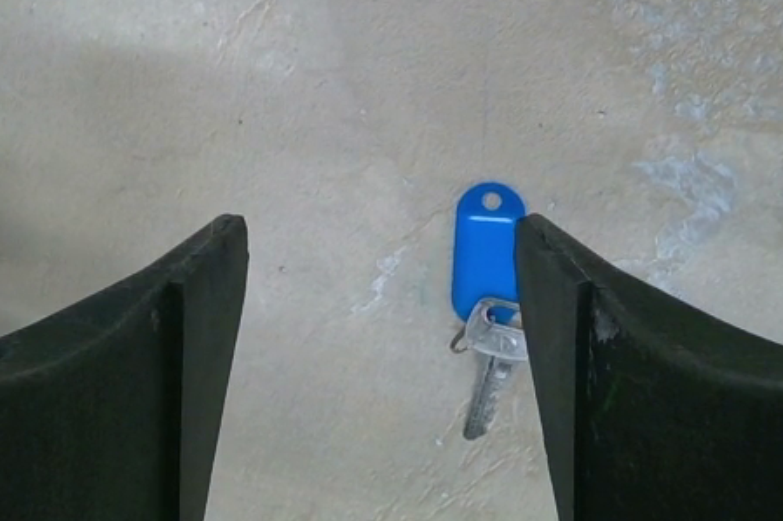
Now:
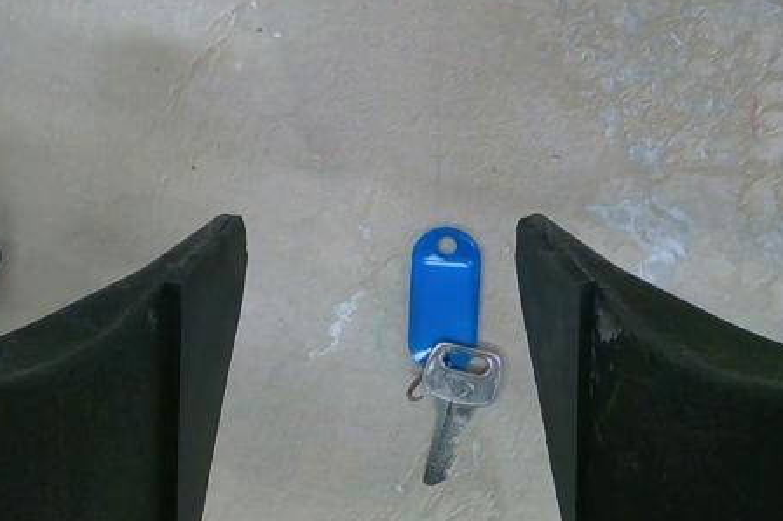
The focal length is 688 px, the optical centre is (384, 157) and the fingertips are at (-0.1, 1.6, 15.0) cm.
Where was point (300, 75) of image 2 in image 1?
[348, 30]
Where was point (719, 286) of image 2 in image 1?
[764, 243]
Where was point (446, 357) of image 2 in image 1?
[489, 312]
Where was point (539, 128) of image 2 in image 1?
[586, 83]
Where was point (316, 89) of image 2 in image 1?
[364, 44]
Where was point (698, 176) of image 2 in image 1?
[745, 133]
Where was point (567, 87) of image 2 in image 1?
[615, 43]
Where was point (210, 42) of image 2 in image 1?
out of view
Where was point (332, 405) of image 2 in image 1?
[373, 359]
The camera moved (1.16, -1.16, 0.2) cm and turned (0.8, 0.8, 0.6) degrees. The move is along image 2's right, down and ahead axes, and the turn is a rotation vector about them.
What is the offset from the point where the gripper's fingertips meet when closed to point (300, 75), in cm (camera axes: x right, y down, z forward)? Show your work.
Same point in image 1: (348, 30)
Lens distortion: small
With the camera's turn undone = (348, 30) rotated by (-0.8, -0.8, -0.6) degrees = (337, 40)
Parallax in x = 337 - 300 = 37 px
Pixels from centre = 337 - 384 = -47 px
Depth = (focal length * move right - pixels from centre * move ahead) / parallax = (688 * 1.16 - (-47) * 0.2) / 37 = (798.08 - (-9.4)) / 37 = 807.48 / 37 = 21.8 cm
Right of the camera = (x - centre x) * depth / focal length = (300 - 384) * 21.8 / 688 = -2.7 cm
Down from the camera = (y - centre y) * depth / focal length = (75 - 157) * 21.8 / 688 = -2.6 cm
From the fingertips = (right, down, depth) - fingertips = (-2.7, -2.6, 21.8) - (-0.1, 1.6, 15.0) = (-2.6, -4.2, 6.8) cm
Is that point where the fingertips would close? no
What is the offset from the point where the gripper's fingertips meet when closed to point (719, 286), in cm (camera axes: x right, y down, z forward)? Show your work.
Same point in image 1: (764, 243)
Lens distortion: small
With the camera's turn undone = (764, 243) rotated by (-0.8, -0.8, -0.6) degrees = (753, 248)
Parallax in y = 248 - 286 = -38 px
Pixels from centre = 248 - 157 = 91 px
Depth = (focal length * move down - pixels from centre * move ahead) / parallax = (688 * (-1.16) - 91 * 0.2) / (-38) = (-798.08 - 18.2) / (-38) = -816.28 / (-38) = 21.5 cm
Right of the camera = (x - centre x) * depth / focal length = (719 - 384) * 21.5 / 688 = 10.5 cm
Down from the camera = (y - centre y) * depth / focal length = (286 - 157) * 21.5 / 688 = 4.0 cm
From the fingertips = (right, down, depth) - fingertips = (10.5, 4.0, 21.5) - (-0.1, 1.6, 15.0) = (10.6, 2.4, 6.5) cm
Is that point where the fingertips would close? no
